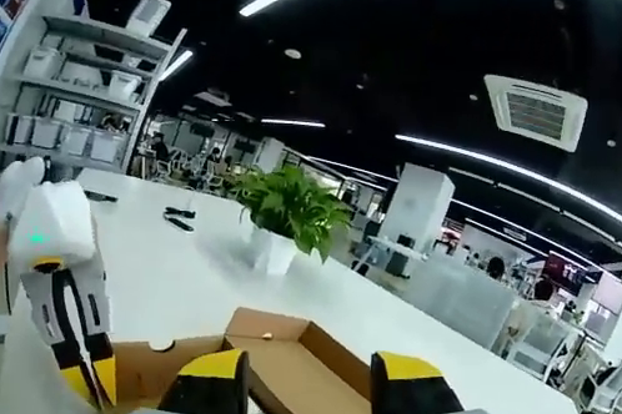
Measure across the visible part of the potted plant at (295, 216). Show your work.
Actual span ~ 24.6 cm
Endpoints: (281, 168), (306, 253)
Span in the image = sqrt((306 - 281)**2 + (253 - 168)**2) = 89 px
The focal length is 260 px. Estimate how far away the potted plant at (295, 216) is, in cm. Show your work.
Depth = focal length * actual span / span in the image = 260 * 24.6 / 89 = 71.9 cm
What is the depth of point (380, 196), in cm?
580.5
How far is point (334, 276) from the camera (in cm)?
101.5
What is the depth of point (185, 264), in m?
0.611
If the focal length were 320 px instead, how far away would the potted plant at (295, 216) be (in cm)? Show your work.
Depth = focal length * actual span / span in the image = 320 * 24.6 / 89 = 88.4 cm
